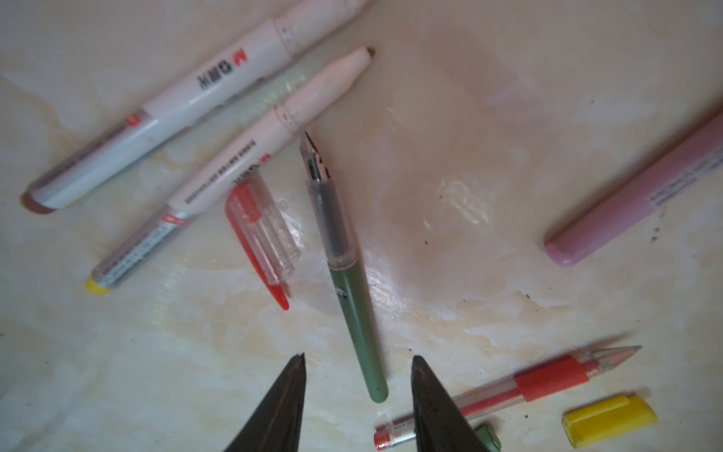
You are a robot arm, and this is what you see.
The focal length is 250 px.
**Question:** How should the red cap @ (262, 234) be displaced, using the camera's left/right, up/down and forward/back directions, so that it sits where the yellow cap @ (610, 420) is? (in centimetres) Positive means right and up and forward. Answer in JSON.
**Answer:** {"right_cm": 16.9, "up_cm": -9.3, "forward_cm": 3.8}

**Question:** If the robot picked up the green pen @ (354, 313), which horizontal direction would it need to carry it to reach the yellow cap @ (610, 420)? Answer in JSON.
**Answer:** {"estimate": "right"}

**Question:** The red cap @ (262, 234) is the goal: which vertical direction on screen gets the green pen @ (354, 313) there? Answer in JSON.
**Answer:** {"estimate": "up"}

